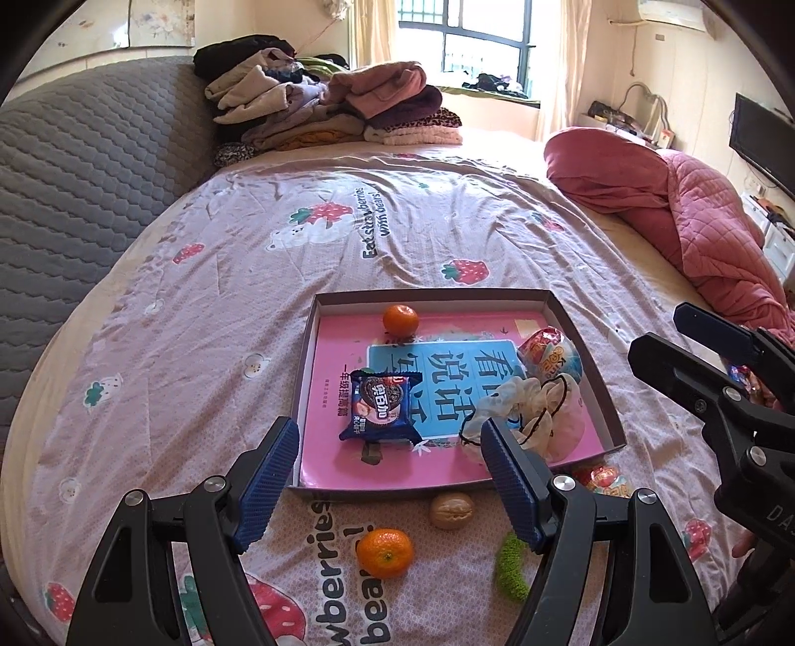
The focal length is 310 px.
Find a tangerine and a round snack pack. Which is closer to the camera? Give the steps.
Tangerine: at (400, 319), depth ≈ 32.4 cm
Round snack pack: at (549, 353), depth ≈ 26.4 cm
Compare the depths: 26.4 < 32.4
Answer: round snack pack
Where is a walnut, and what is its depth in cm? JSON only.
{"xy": [451, 511], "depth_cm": 19.4}
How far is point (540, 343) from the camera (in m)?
0.273
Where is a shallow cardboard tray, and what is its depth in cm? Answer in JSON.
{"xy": [437, 296], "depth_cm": 36.1}
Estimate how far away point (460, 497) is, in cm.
20.1
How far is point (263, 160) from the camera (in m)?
0.856
